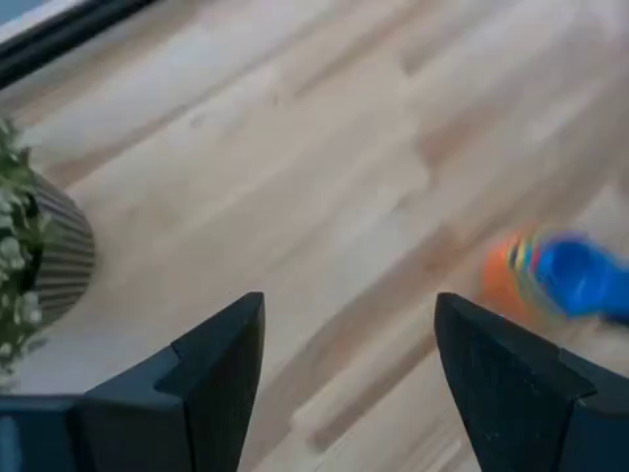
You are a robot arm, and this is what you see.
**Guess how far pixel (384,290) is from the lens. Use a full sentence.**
In this image, the depth of pixel (384,290) is roughly 399 millimeters.

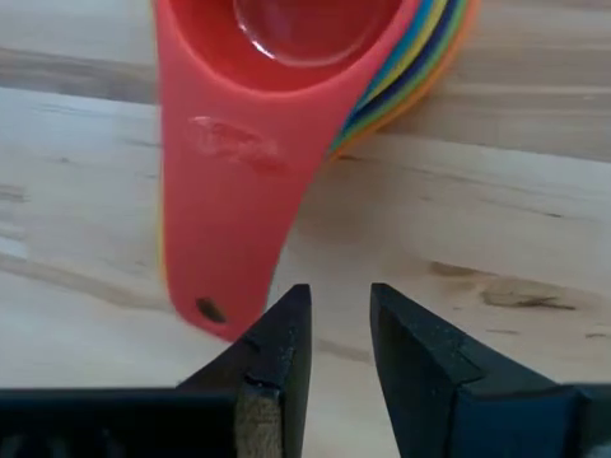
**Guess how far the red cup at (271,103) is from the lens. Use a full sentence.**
In this image, the depth of the red cup at (271,103) is roughly 94 millimeters.

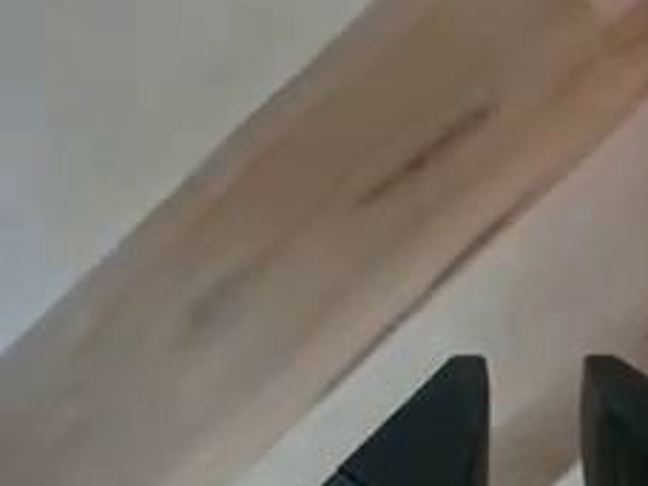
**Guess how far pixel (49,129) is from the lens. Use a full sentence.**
In this image, the depth of pixel (49,129) is roughly 154 millimeters.

